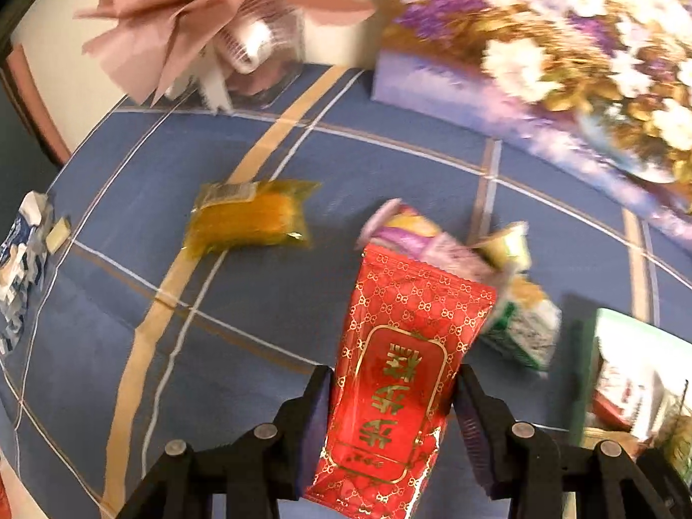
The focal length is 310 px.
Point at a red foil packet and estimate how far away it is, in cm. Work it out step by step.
Position in the image: (415, 319)
Edge pixels: (335, 372), (447, 413)
Apparent span = sqrt((447 - 335)**2 + (413 - 372)**2) = 119 px
Real span ~ 4.5 cm
Distance = focal length * real span / apparent span = 310 * 4.5 / 119 = 11.7 cm
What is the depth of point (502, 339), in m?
0.202
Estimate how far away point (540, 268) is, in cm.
25.8
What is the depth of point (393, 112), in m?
0.318
